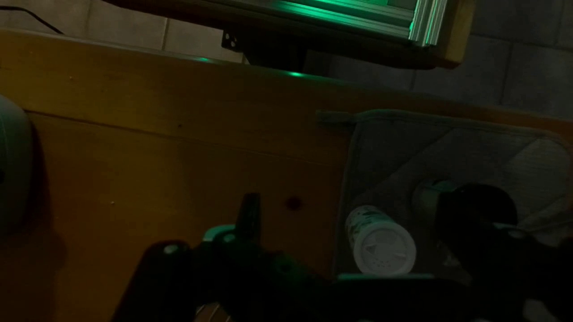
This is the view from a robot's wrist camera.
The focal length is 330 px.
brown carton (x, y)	not in this picture
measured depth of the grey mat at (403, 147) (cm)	31
